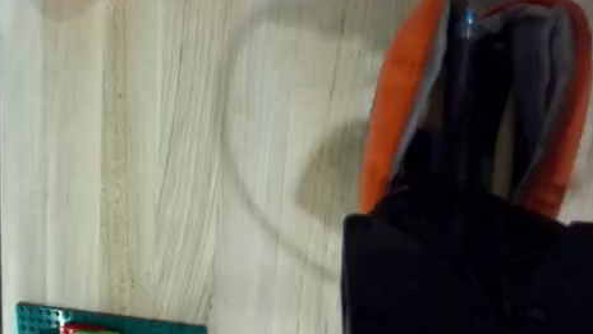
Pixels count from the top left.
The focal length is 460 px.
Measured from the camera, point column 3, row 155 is 14.5 inches away.
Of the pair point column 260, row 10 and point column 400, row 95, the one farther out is point column 260, row 10.
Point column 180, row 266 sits 13.5 inches from the camera.
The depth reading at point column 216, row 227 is 13.0 inches.
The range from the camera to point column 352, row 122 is 11.5 inches.
